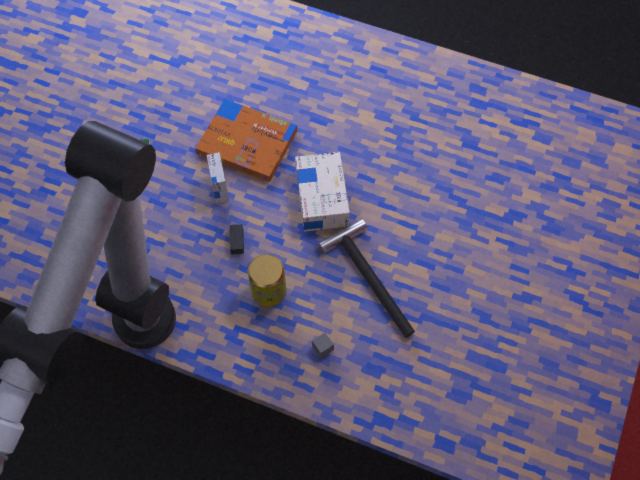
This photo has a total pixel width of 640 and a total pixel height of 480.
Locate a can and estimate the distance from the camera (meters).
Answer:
(267, 280), 1.744 meters

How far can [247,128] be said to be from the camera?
6.587 ft

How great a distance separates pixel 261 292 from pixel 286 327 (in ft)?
0.337

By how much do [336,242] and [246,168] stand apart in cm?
27.4

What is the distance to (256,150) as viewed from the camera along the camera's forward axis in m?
1.981

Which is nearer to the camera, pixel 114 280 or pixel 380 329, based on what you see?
pixel 114 280

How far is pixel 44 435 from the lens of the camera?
2.364m

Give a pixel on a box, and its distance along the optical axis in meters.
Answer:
[247,139], 1.994 meters

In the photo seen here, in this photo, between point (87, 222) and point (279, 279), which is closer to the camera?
point (87, 222)

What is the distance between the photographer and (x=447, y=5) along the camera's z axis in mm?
3024

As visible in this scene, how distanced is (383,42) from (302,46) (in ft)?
0.656

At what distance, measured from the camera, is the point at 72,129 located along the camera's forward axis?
80.35 inches

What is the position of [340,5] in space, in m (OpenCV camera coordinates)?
(0.071, -0.815, 3.028)

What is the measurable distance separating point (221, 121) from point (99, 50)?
39.0 centimetres

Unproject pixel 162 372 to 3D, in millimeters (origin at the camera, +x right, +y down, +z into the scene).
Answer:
(-441, 371, 2441)

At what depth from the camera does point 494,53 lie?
2930 millimetres

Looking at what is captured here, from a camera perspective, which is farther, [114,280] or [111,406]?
[111,406]

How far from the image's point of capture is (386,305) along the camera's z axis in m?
1.814

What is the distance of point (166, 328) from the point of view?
178.0cm
